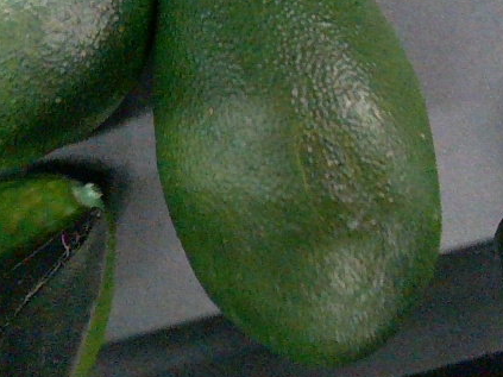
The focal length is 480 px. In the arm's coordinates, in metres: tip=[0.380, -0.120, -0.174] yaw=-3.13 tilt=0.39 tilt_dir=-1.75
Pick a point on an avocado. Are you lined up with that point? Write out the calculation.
Avocado: at (297, 130)
Spot straight below the gripper: (299, 228)
Gap right in the image ≈ -0.005 m
Gap up in the image ≈ 0.025 m
Image right, in the arm's axes = (cos(yaw), sin(yaw)) = (cos(-3.13), sin(-3.13)) = (-1.000, -0.012)
Image up, in the arm's axes = (-sin(yaw), cos(yaw)) = (0.012, -1.000)
Move = gap right * image right + gap up * image up = -0.005 * (-1.000, -0.012) + 0.025 * (0.012, -1.000) = (0.005, -0.025) m
Target = tip + move = (0.380, -0.120) + (0.005, -0.025) = (0.385, -0.145) m
Length of the move = sqrt(0.005^2 + (-0.025)^2) = 0.025 m
Lined up (within 0.02 m)? 0.025 >= 0.02, so no
